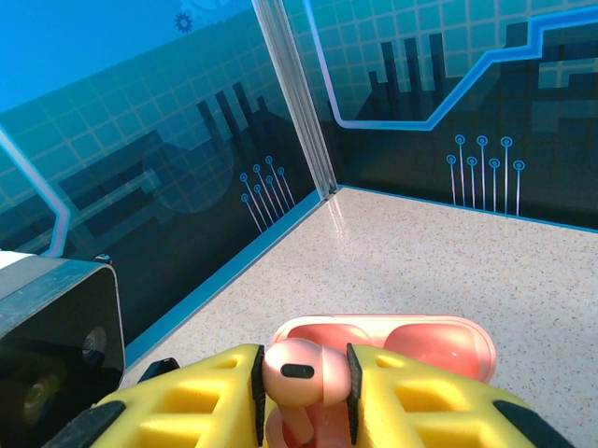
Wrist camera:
Comparing the point at (282,394) and the point at (163,172), the smaller distance from the camera belongs to the point at (282,394).
Comparing the point at (147,199) and the point at (458,397), the smaller distance from the camera belongs to the point at (458,397).
Comparing the point at (486,138) and the point at (358,175), the smaller distance from the camera belongs to the point at (486,138).
distance from the point at (38,211) to the point at (147,199) is roughly 6.3 inches
Along the camera's viewing axis, the point at (38,211) is 21.1 inches out.
